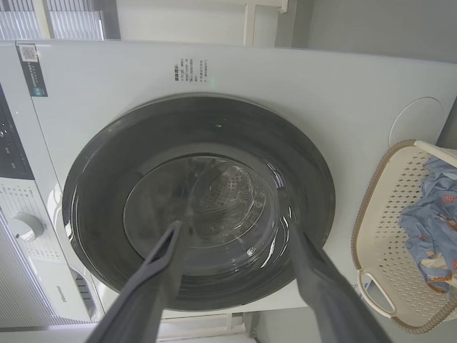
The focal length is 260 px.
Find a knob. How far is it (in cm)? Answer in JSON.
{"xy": [26, 226], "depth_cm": 43.4}
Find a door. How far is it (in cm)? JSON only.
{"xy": [106, 171], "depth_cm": 37.8}
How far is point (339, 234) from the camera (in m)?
0.544
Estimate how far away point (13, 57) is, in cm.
31.8
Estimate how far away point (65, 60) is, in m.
0.327
